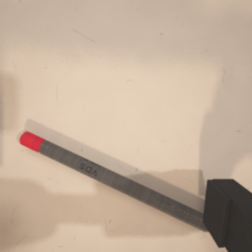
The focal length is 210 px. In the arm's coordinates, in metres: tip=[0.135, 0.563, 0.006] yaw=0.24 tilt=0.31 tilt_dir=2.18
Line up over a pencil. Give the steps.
Pencil: at (114, 180)
Spot straight below the gripper: (98, 192)
Offset right in the picture ≈ 0.009 m
Offset up in the picture ≈ 0.008 m
Picture right, in the arm's axes = (cos(yaw), sin(yaw)) = (cos(0.24), sin(0.24)) = (0.971, 0.238)
Picture up, in the arm's axes = (-sin(yaw), cos(yaw)) = (-0.238, 0.971)
Move = offset right · picture right + offset up · picture up = 0.009 · (0.971, 0.238) + 0.008 · (-0.238, 0.971) = (0.007, 0.010) m
New position = tip + move = (0.135, 0.563) + (0.007, 0.010) = (0.142, 0.573) m
Length of the move = √(0.007² + 0.010²) = 0.012 m
Lined up before the move (within 0.02 m)? 0.012 < 0.02, so yes
